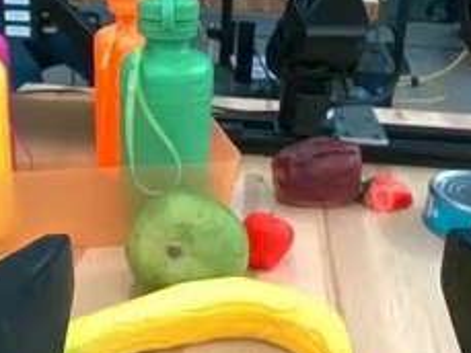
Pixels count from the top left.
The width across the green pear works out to 7.7 cm.
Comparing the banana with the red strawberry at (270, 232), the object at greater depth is the red strawberry.
